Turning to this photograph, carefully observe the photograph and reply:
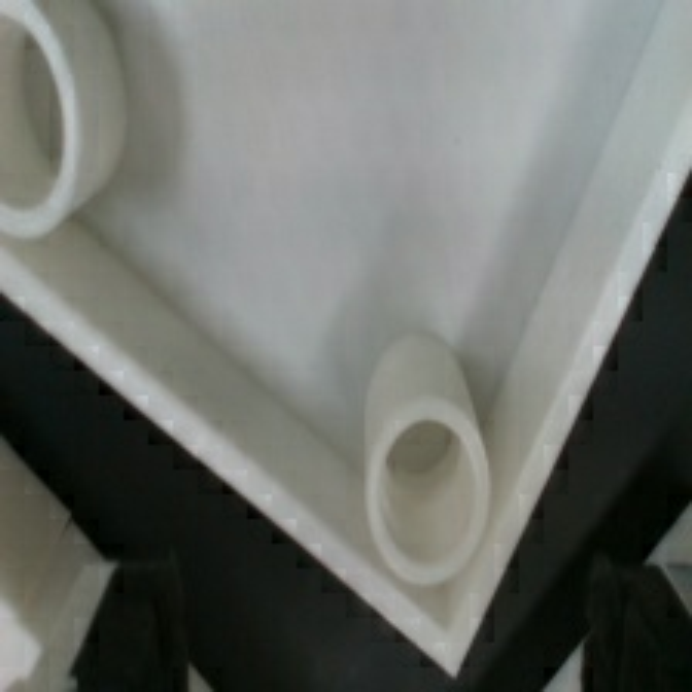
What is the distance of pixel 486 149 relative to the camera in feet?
0.442

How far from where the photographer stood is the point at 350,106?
134 millimetres

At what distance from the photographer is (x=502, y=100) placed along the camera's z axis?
5.19 inches

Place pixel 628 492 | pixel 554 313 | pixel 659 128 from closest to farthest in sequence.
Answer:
pixel 659 128, pixel 554 313, pixel 628 492

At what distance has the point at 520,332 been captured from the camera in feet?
0.473

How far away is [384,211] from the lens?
139 mm

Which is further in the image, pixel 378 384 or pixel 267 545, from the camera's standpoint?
pixel 267 545

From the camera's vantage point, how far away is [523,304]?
0.143 meters

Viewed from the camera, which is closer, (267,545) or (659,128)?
(659,128)

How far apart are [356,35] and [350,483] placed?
7.3cm

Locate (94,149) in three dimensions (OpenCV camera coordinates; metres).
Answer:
(-0.064, -0.027, 0.122)

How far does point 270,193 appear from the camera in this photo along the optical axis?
0.457 feet

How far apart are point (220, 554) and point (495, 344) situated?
0.326 ft

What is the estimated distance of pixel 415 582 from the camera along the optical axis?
13.9 centimetres

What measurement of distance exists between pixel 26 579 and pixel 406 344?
12.3 centimetres

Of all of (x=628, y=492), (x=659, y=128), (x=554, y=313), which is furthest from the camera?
(x=628, y=492)

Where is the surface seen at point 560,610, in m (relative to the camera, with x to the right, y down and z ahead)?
(0.072, 0.052, 0.168)

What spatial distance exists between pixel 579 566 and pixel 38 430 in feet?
0.589

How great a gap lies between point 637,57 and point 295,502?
0.361 feet

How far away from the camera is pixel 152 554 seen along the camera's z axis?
16.8 cm

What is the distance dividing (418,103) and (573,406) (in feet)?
0.194

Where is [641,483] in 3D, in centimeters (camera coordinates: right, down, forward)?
(9.2, 2.6, 15.5)

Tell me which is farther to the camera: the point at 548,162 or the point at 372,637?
the point at 372,637
